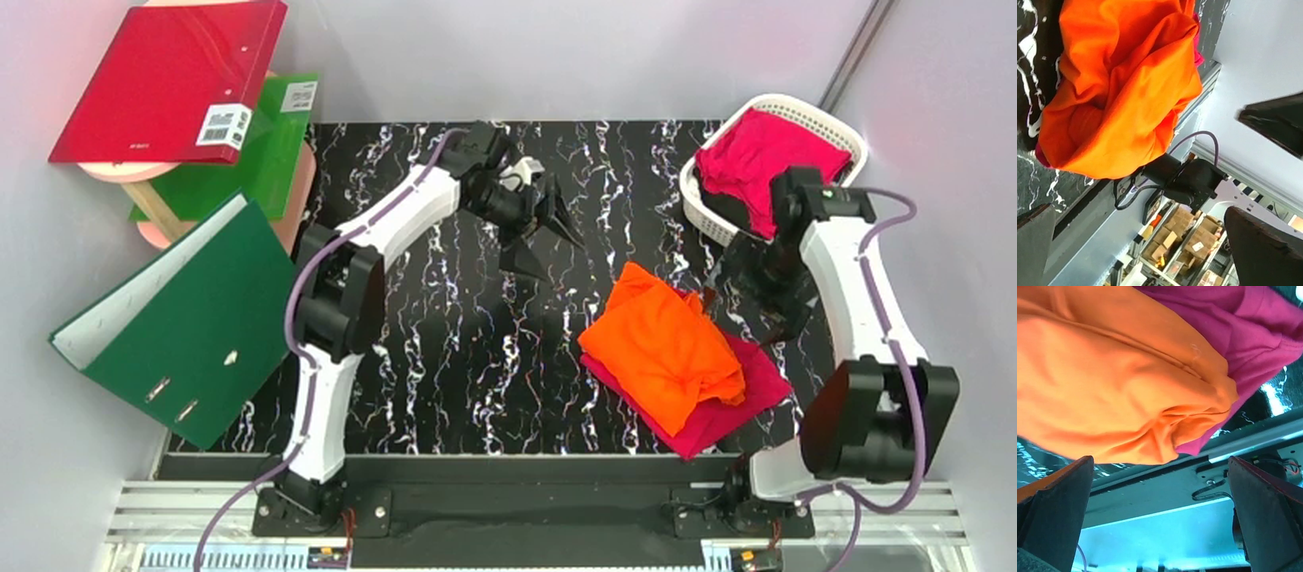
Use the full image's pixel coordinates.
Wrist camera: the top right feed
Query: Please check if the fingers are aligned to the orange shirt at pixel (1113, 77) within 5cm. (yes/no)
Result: yes
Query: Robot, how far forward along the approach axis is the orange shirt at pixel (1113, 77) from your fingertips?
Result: Counting only the direction the gripper points, the orange shirt at pixel (1113, 77) is ahead of the jaw tips by 14.4cm.
